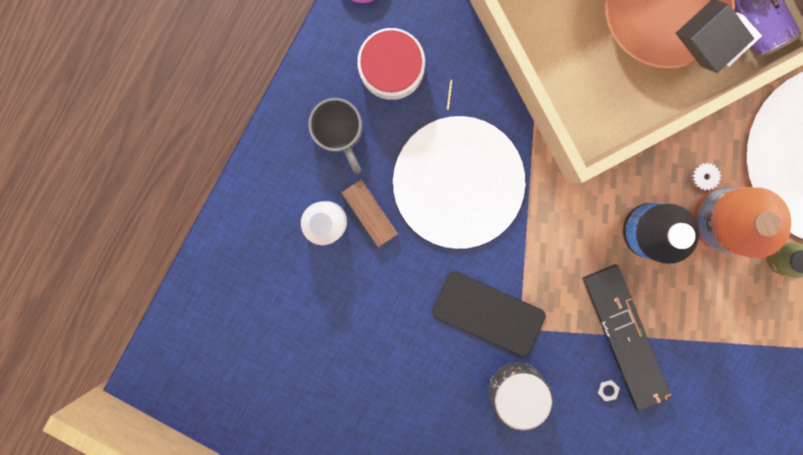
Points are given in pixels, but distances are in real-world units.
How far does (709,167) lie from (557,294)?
26.8cm

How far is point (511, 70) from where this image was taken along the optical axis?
2538 mm

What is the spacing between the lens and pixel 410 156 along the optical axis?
2599 millimetres

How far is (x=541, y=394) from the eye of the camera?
2468 millimetres

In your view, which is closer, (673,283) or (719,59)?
(719,59)

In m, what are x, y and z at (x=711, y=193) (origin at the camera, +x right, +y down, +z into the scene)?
(0.414, -0.045, 2.562)

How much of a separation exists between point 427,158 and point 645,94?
0.308 meters

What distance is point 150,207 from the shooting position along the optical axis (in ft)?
11.234

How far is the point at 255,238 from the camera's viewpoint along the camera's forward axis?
8.576 feet

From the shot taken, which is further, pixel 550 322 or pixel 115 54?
pixel 115 54

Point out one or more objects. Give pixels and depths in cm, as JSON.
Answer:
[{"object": "bottle", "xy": [743, 221], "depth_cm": 233.9}, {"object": "jar", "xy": [391, 63], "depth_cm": 247.1}]

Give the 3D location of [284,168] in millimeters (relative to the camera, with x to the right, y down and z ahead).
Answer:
(-159, -81, 2612)

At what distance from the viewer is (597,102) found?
2.605 metres

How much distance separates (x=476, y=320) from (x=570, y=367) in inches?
5.65

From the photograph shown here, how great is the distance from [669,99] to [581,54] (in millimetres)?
133

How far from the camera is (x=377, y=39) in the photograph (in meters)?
2.470

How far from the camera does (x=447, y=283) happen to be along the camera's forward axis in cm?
260.5

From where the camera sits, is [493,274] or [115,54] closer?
[493,274]
